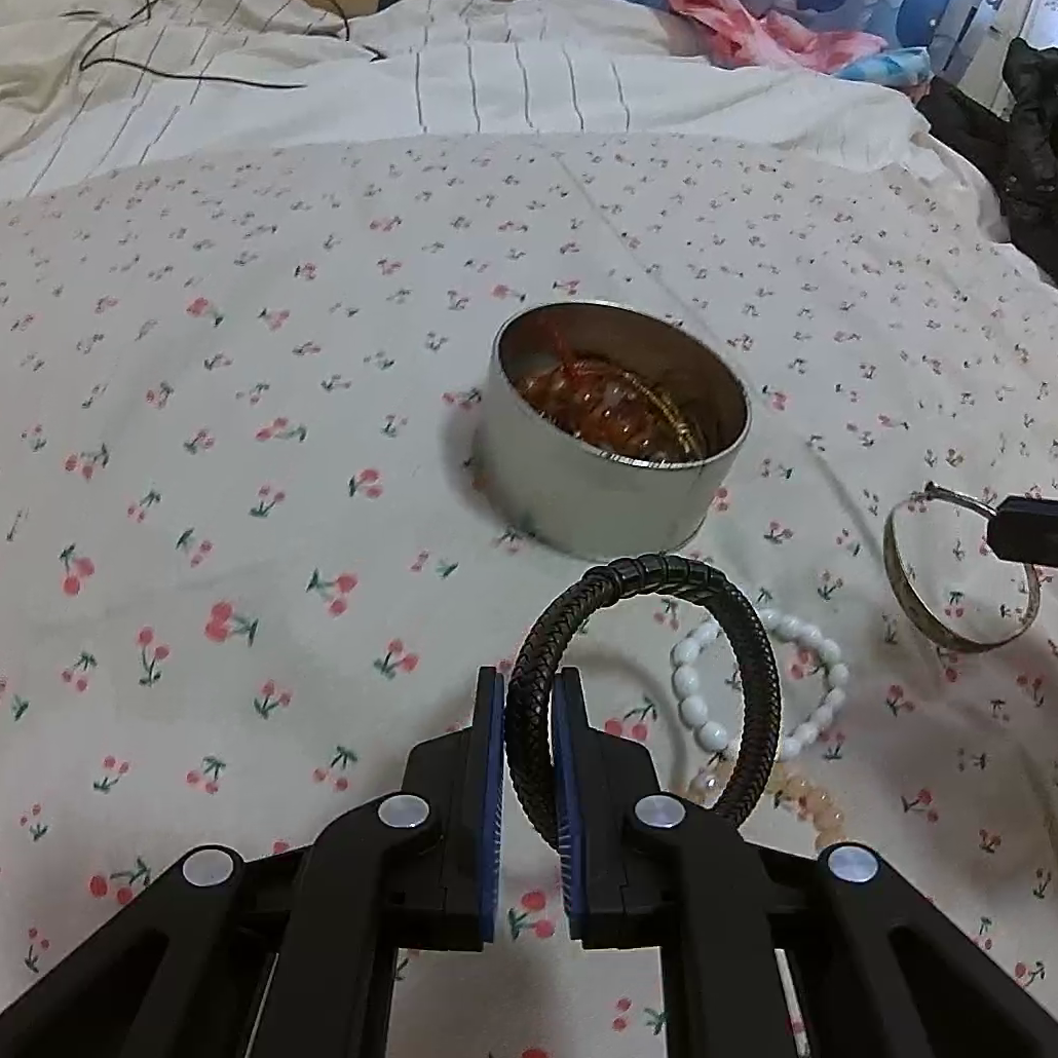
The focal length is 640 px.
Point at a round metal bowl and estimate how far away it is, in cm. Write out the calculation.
Location: (587, 501)
Endpoints: (489, 374), (717, 488)
Span in pixels = sqrt((717 - 489)^2 + (488 - 374)^2) = 255 px
Real span: about 8.6 cm
Distance = focal length * real span / span in pixels = 640 * 8.6 / 255 = 21.6 cm
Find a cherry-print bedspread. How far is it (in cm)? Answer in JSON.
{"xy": [102, 548], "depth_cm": 18.4}
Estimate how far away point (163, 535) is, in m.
0.191
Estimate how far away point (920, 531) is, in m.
0.252
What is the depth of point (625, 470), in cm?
19.3
